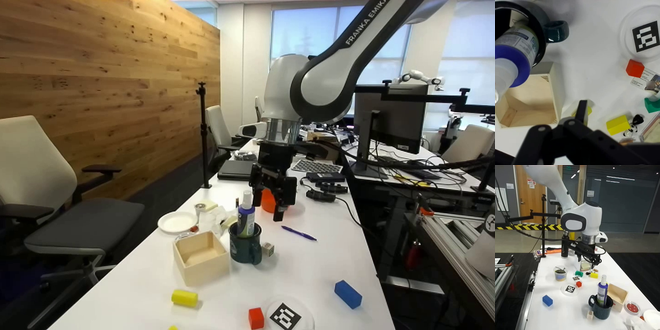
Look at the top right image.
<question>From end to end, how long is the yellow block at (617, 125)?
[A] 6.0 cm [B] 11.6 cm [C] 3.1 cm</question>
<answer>[A]</answer>
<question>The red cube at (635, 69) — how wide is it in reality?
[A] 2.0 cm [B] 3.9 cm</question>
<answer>[B]</answer>
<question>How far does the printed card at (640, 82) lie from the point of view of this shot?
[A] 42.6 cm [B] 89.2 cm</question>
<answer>[A]</answer>
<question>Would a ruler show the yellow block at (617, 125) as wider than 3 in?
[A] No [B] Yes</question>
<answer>[A]</answer>
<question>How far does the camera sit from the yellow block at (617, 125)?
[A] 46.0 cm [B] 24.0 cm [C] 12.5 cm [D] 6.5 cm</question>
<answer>[A]</answer>
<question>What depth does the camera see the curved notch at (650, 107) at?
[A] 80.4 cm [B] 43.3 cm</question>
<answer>[B]</answer>
